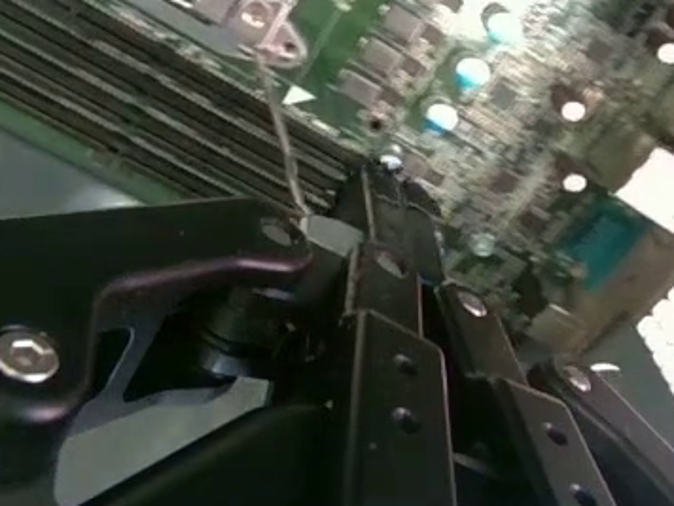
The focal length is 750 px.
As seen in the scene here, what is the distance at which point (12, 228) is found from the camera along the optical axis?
0.08 m

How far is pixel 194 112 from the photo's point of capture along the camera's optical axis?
21.3 centimetres

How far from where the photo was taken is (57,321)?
75mm

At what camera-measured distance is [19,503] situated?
6.8 cm

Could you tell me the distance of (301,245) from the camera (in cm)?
11.2

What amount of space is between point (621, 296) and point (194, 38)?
14.1 centimetres

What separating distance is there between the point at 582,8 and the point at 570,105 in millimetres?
26

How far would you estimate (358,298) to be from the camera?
0.350 feet

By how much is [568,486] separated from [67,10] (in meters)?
0.18

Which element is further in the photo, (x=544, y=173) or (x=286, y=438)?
(x=544, y=173)

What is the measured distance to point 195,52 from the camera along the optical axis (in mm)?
206

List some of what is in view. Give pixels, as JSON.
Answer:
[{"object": "thin wire locking lever", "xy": [288, 156]}]

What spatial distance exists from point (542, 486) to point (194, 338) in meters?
0.05

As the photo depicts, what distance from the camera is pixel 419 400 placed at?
0.09m

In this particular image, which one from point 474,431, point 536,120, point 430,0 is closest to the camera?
point 474,431

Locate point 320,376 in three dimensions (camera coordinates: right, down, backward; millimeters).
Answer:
(-2, 16, -97)

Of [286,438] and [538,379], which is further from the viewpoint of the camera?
[538,379]

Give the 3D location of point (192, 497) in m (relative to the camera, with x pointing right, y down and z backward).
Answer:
(-0.013, 0.023, -0.069)
